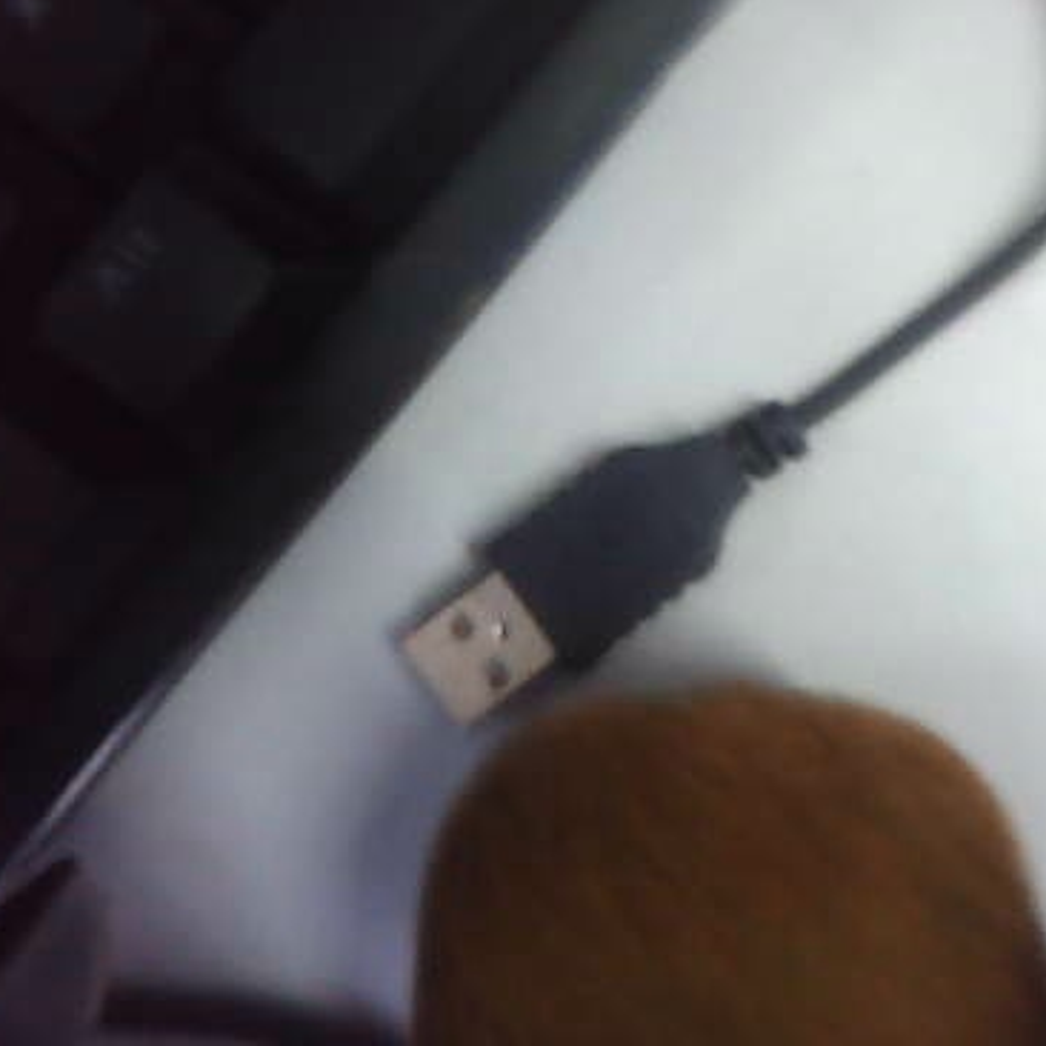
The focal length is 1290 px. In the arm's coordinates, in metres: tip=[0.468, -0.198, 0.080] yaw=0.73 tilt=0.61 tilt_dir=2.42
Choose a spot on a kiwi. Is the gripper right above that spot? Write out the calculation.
Kiwi: pixel (733, 878)
Where the gripper would land: (612, 842)
Gap right in the picture: about 0.010 m
Gap up in the picture: about -0.002 m
Picture right, in the arm's axes = (cos(yaw), sin(yaw)) = (cos(0.73), sin(0.73)) = (0.745, 0.667)
Picture up, in the arm's axes = (-sin(yaw), cos(yaw)) = (-0.667, 0.745)
Move = gap right * picture right + gap up * picture up = 0.010 * (0.745, 0.667) + (-0.002) * (-0.667, 0.745) = (0.009, 0.005) m
New position = tip + move = (0.468, -0.198) + (0.009, 0.005) = (0.477, -0.193) m
Distance to move = sqrt(0.009^2 + 0.005^2) = 0.010 m
Lined up (within 0.02 m)? 0.010 < 0.02, so yes
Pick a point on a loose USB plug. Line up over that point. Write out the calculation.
Loose USB plug: pixel (550, 587)
Where the gripper would land: (612, 842)
Gap right in the picture: about -0.010 m
Gap up in the picture: about 0.019 m
Picture right, in the arm's axes = (cos(yaw), sin(yaw)) = (cos(0.73), sin(0.73)) = (0.745, 0.667)
Picture up, in the arm's axes = (-sin(yaw), cos(yaw)) = (-0.667, 0.745)
Move = gap right * picture right + gap up * picture up = -0.010 * (0.745, 0.667) + 0.019 * (-0.667, 0.745) = (-0.020, 0.007) m
New position = tip + move = (0.468, -0.198) + (-0.020, 0.007) = (0.448, -0.191) m
Distance to move = sqrt((-0.020)^2 + 0.007^2) = 0.021 m
Lined up to begin with (within 0.02 m)? 0.021 >= 0.02, so no
